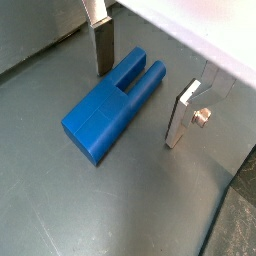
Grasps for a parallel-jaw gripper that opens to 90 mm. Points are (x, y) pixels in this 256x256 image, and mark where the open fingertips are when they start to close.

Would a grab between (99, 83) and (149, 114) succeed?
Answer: Yes

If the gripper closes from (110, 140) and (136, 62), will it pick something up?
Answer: No

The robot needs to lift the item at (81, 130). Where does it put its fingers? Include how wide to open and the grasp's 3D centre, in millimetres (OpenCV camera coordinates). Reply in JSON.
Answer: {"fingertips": [[97, 82], [146, 124]], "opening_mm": 61, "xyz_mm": [-5, -19, 148]}

